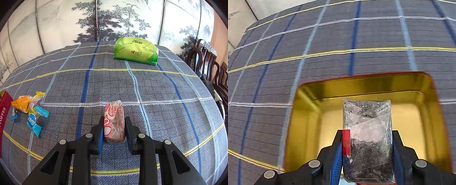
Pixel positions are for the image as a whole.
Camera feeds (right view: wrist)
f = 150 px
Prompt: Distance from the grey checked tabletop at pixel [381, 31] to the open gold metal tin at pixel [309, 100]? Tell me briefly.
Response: Close to 199 millimetres.

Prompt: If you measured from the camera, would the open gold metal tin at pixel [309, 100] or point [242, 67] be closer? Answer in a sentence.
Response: That's the open gold metal tin at pixel [309, 100].

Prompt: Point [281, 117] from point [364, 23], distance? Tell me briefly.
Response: About 258 millimetres.

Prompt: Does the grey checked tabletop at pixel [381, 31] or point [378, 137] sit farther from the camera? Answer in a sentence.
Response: The grey checked tabletop at pixel [381, 31] is the farther one.

